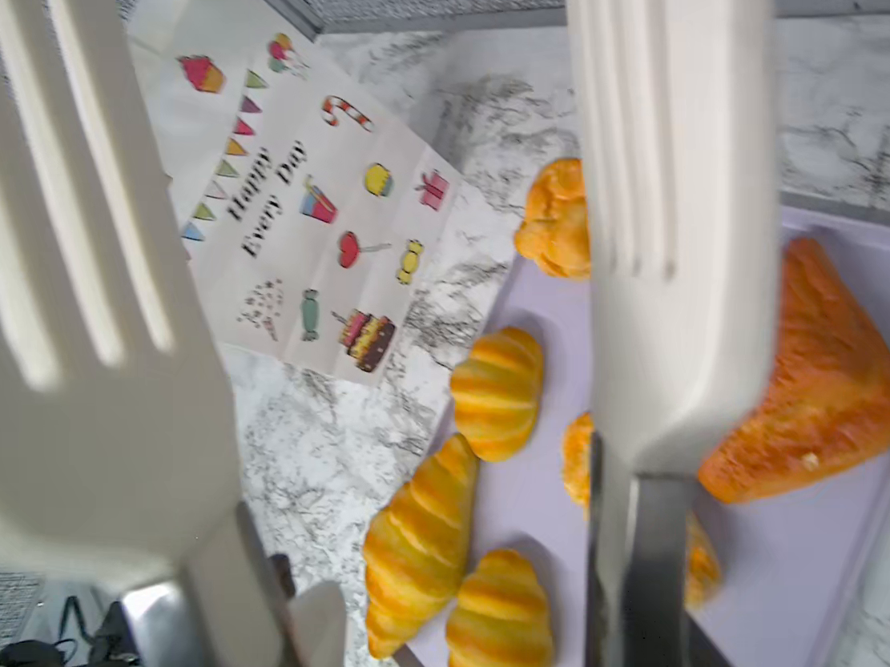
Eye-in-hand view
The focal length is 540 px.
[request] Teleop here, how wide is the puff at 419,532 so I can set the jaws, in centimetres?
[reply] Probably around 7.4 centimetres.
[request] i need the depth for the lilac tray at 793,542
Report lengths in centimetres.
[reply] Roughly 28.7 centimetres.
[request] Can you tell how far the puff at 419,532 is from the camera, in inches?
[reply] Maybe 14.7 inches.
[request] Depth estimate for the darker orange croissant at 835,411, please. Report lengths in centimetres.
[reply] The depth is 27.3 centimetres.
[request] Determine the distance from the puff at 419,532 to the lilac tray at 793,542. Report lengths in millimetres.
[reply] About 226 millimetres.
